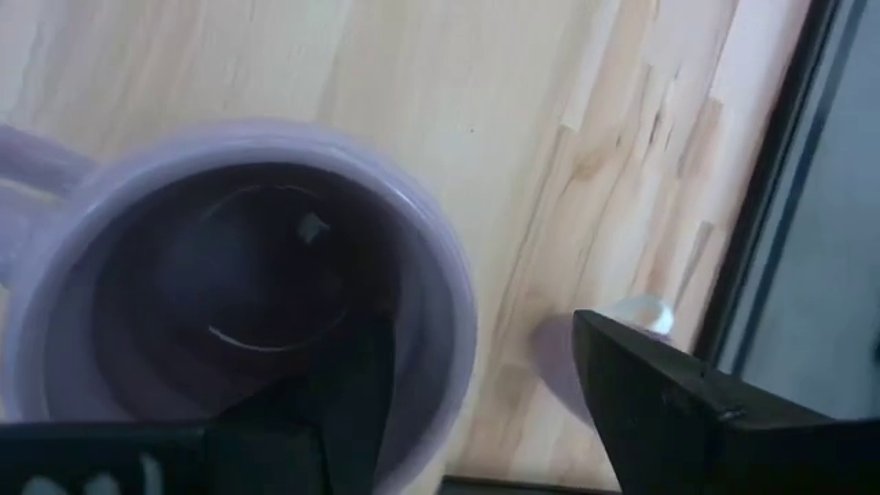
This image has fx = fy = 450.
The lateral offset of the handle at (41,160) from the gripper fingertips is 144 millimeters to the left.
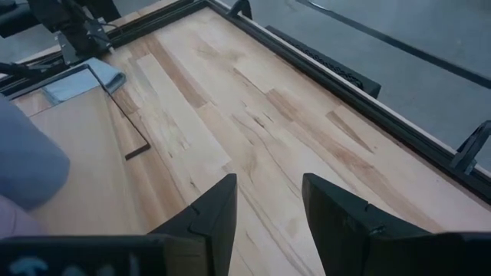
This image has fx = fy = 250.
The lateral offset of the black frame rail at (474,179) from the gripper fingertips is 284 millimeters to the right.
